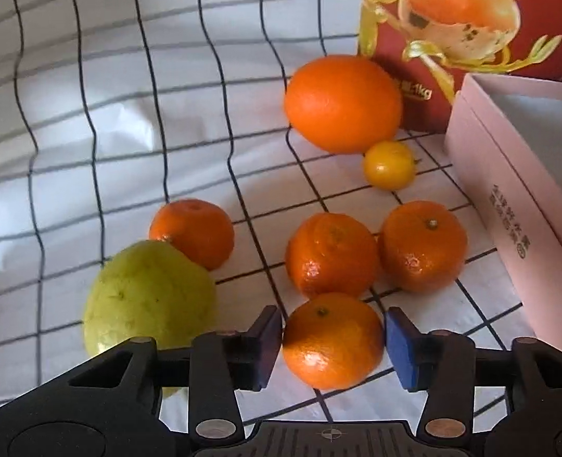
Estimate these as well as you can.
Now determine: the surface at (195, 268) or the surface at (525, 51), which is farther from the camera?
the surface at (525, 51)

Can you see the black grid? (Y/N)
Y

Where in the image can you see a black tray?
black tray not found

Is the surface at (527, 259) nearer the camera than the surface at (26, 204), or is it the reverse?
the surface at (527, 259)

